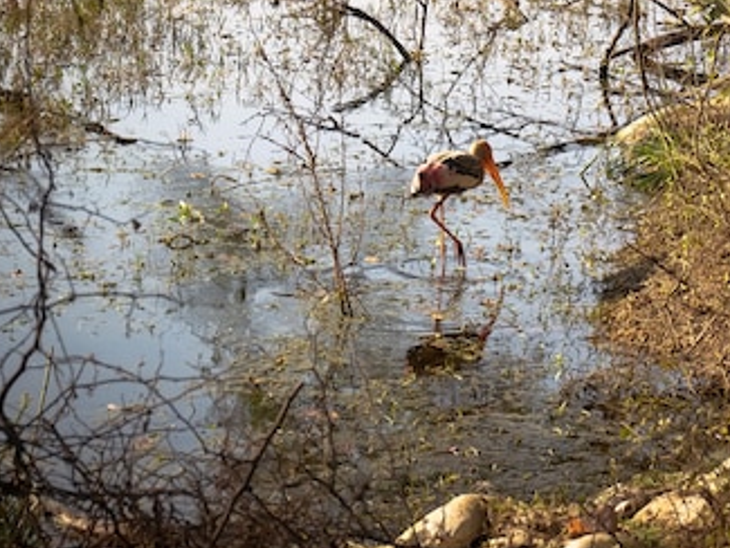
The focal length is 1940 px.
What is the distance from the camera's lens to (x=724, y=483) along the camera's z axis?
5501 millimetres

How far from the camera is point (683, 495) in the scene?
16.4 ft

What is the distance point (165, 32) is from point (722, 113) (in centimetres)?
647

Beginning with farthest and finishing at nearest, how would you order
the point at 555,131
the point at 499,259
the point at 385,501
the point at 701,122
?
1. the point at 555,131
2. the point at 499,259
3. the point at 701,122
4. the point at 385,501

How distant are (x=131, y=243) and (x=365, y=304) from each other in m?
1.32

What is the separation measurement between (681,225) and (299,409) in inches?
90.5

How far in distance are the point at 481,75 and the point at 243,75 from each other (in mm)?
1709

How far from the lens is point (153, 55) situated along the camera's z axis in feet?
44.6

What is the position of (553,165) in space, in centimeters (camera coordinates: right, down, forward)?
(113, -65, 1158)

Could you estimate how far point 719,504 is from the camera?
4.92m

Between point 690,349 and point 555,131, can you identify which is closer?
point 690,349

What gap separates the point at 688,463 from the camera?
22.5ft

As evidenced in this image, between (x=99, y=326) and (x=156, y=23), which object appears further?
(x=156, y=23)

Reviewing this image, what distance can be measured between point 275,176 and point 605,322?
2.75 metres

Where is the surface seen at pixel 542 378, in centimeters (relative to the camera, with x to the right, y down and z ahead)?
(75, 44, 824)

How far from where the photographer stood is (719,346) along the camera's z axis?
7.62 meters

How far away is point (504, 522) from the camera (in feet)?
20.6

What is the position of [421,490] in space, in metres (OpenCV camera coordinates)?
(0.20, 0.76, 6.85)

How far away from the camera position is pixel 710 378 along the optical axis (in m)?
7.85

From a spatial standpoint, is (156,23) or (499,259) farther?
(156,23)

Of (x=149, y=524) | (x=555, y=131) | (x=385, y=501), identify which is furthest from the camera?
(x=555, y=131)

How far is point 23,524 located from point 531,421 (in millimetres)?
3912

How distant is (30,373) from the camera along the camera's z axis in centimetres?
755
